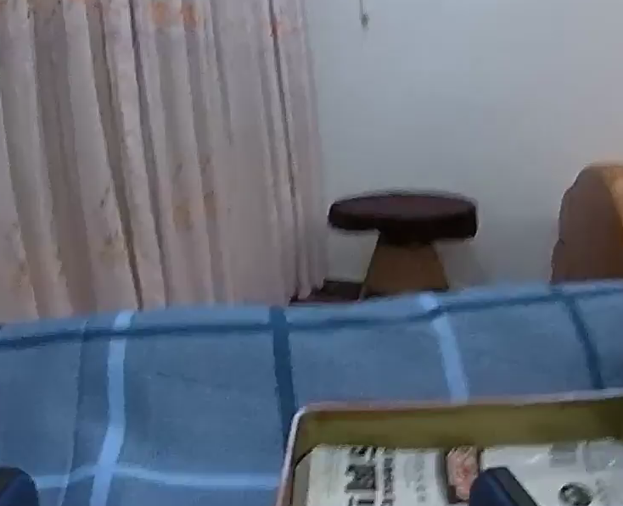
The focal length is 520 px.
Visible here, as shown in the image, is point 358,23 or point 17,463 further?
point 358,23

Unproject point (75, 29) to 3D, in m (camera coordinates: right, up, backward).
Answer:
(-0.589, 0.610, -1.176)

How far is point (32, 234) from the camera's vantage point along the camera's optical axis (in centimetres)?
117.6

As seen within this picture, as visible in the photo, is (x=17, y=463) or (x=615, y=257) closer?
(x=17, y=463)

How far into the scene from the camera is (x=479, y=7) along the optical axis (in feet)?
7.087

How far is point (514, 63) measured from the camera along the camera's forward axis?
85.72 inches

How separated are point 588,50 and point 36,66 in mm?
2185

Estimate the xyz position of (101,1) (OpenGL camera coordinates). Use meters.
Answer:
(-0.577, 0.755, -1.300)

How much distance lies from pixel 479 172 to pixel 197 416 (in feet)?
7.684

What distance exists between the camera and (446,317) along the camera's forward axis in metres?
0.335

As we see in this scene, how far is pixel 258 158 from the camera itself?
2.158m

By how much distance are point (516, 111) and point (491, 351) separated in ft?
7.314

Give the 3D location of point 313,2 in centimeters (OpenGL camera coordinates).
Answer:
(4.2, 128.7, -245.2)

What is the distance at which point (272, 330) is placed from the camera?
329 mm

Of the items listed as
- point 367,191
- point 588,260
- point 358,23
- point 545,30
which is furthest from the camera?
point 367,191

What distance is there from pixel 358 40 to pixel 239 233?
118.1 cm

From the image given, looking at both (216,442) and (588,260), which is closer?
(216,442)

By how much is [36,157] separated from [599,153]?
2.244 m

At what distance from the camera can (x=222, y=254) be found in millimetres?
1958

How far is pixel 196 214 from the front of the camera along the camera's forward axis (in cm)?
175.9

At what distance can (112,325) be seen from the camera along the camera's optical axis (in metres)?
0.328

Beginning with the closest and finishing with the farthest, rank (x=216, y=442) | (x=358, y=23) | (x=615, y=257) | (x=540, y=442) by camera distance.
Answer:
1. (x=540, y=442)
2. (x=216, y=442)
3. (x=615, y=257)
4. (x=358, y=23)

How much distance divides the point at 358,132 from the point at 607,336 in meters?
2.355
